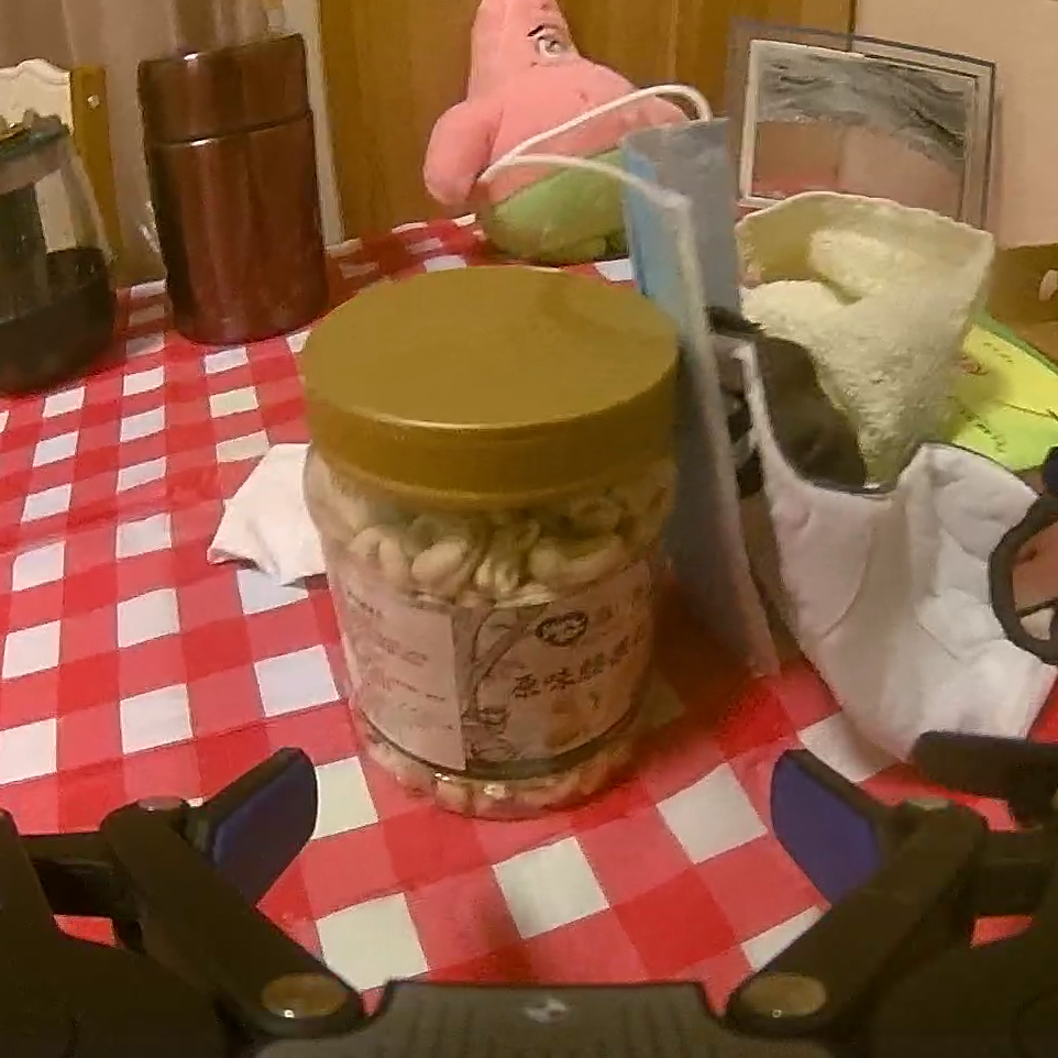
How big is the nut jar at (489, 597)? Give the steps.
Physical size ≈ 16.4 cm
Opposite edges: (489, 267), (489, 815)
Apparent size = 815 - 267 = 548 px
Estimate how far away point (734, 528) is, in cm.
21.8
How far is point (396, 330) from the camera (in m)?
0.201
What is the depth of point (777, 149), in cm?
58.3
